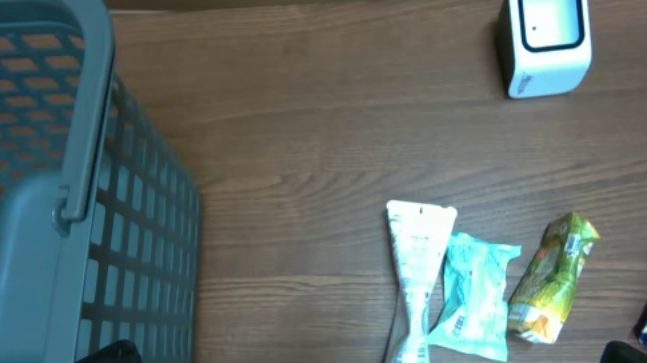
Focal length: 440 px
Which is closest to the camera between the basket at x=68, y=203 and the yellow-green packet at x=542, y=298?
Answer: It's the basket.
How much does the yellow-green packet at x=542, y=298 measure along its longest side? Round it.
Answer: It comes to about 14 cm.
